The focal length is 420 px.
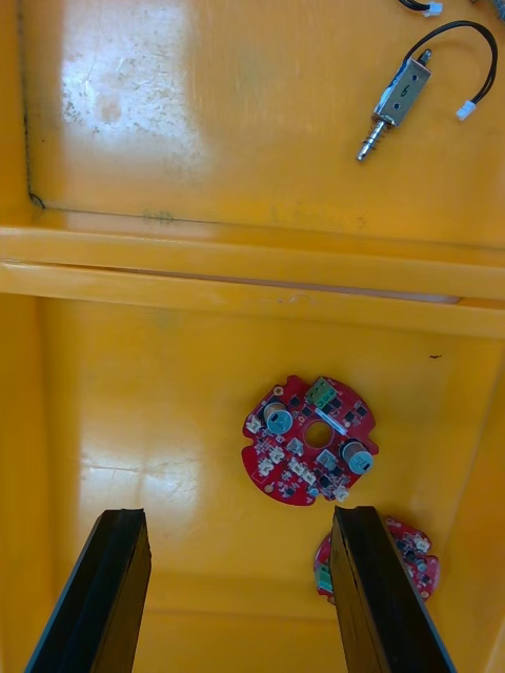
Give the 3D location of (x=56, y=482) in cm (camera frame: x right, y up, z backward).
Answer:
(-13.3, -11.2, -29.4)

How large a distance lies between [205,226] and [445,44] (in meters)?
0.161

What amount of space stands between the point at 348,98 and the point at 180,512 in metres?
0.293

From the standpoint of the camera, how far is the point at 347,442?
27.9 centimetres

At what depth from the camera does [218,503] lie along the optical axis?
0.301 metres

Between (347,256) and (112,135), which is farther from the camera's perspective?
(112,135)

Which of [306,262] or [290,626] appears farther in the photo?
[290,626]

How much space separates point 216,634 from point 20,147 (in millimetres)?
371

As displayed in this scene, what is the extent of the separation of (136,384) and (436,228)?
211 millimetres

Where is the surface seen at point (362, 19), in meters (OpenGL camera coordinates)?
(0.063, 0.161, -0.214)

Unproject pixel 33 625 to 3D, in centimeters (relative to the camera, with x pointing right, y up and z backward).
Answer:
(-15.3, -21.8, -29.8)

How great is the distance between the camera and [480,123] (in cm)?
22.9

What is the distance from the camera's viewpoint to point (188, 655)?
1.024 ft

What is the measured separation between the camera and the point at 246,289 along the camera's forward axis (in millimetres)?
190

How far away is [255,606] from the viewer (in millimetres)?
330

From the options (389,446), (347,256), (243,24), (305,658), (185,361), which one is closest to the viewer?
(347,256)

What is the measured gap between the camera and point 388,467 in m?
0.293

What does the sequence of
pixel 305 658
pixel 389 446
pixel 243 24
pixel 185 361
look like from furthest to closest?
1. pixel 305 658
2. pixel 389 446
3. pixel 185 361
4. pixel 243 24

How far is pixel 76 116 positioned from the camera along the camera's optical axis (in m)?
0.227

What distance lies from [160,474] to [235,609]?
5.50 inches

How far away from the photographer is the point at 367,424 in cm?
27.9

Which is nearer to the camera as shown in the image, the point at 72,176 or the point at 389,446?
the point at 72,176

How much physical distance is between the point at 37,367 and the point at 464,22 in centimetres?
31.3
